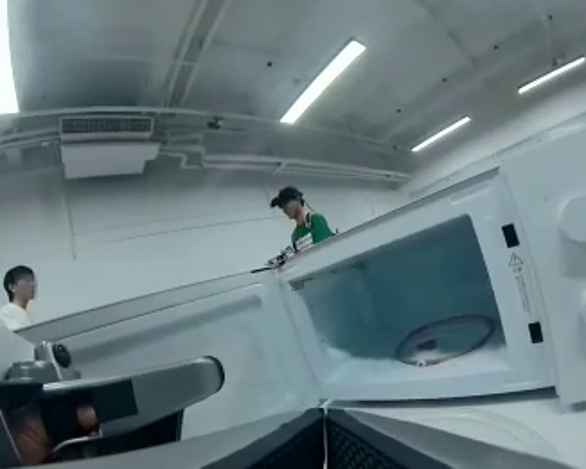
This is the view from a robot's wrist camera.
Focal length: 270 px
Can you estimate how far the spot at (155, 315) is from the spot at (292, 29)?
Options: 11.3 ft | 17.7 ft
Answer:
11.3 ft
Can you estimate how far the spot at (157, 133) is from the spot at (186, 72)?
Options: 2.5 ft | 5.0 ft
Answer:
2.5 ft
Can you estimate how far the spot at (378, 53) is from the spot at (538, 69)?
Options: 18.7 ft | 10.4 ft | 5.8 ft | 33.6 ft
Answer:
10.4 ft
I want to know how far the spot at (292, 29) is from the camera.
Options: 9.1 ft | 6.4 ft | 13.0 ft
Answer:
9.1 ft
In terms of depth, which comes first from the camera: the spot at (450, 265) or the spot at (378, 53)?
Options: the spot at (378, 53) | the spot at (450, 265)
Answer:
the spot at (450, 265)
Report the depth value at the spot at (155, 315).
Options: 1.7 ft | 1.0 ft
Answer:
1.0 ft
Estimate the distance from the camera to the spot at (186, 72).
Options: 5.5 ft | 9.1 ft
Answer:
9.1 ft
